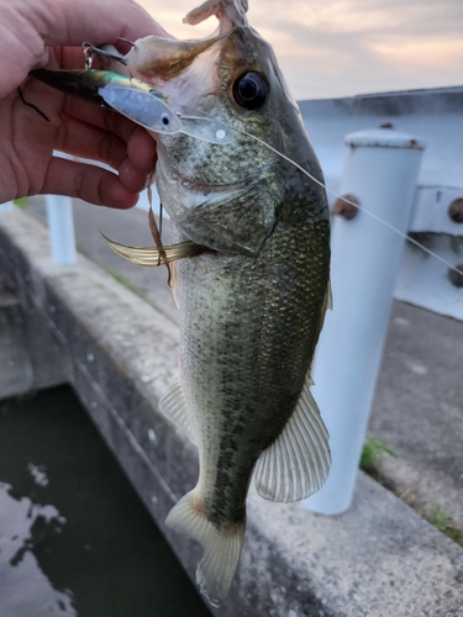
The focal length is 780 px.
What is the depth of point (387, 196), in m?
0.387
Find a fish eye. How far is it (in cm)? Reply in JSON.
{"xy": [251, 90], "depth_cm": 30.5}
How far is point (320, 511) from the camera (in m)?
0.483
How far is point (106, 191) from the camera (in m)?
0.409
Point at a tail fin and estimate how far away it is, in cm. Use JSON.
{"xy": [211, 544], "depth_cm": 37.6}
